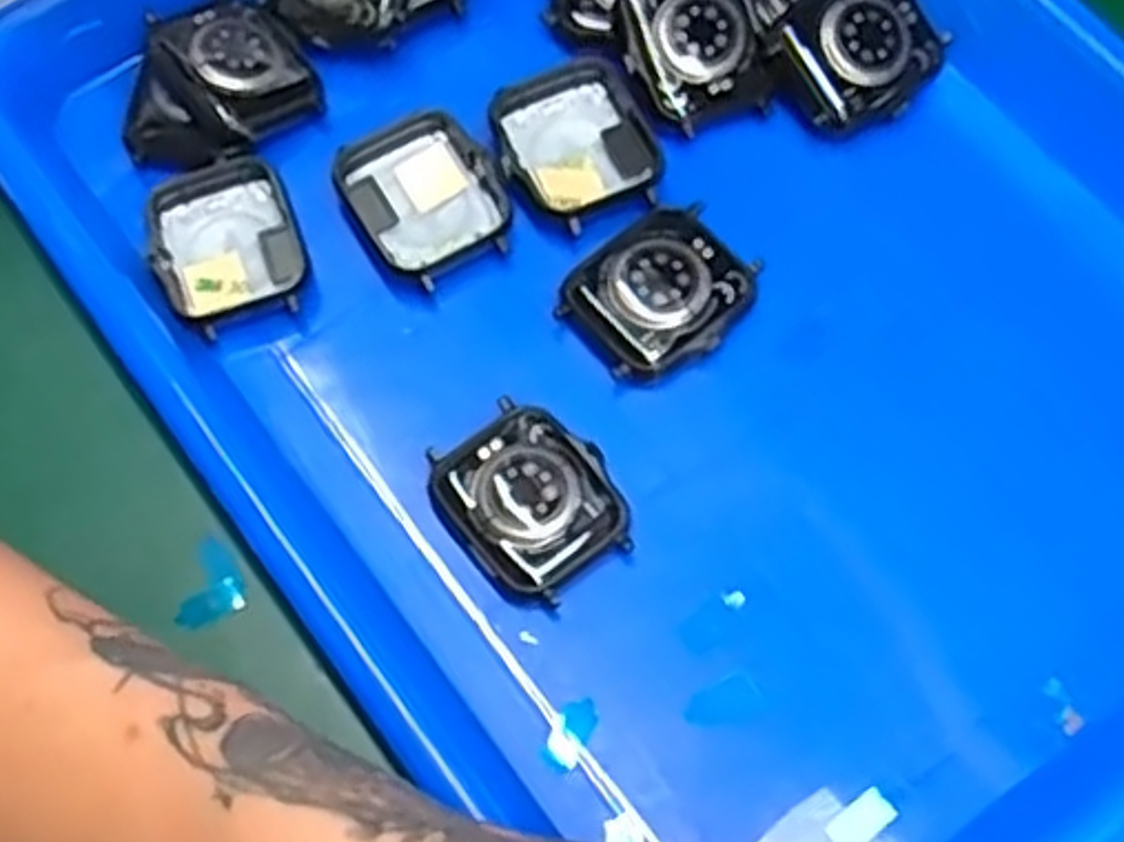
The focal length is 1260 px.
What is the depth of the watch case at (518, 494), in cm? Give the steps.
Opposite edges: (482, 428), (589, 569)
Real span ≈ 4.3 cm
Span in the image = √((589 - 482)² + (569 - 428)²) = 177 px
Depth = focal length × real span / span in the image = 1260 × 4.3 / 177 = 30.6 cm
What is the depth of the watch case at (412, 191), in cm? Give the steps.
Opposite edges: (385, 130), (461, 266)
Real span ≈ 4.1 cm
Span in the image = √((461 - 385)² + (266 - 130)²) = 156 px
Depth = focal length × real span / span in the image = 1260 × 4.1 / 156 = 33.1 cm
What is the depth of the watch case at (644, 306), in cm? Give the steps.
Opposite edges: (597, 355), (718, 238)
Real span ≈ 4.3 cm
Span in the image = √((718 - 597)² + (355 - 238)²) = 168 px
Depth = focal length × real span / span in the image = 1260 × 4.3 / 168 = 32.2 cm
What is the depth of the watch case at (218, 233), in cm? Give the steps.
Opposite edges: (199, 171), (243, 317)
Real span ≈ 4.0 cm
Span in the image = √((243 - 199)² + (317 - 171)²) = 152 px
Depth = focal length × real span / span in the image = 1260 × 4.0 / 152 = 33.2 cm
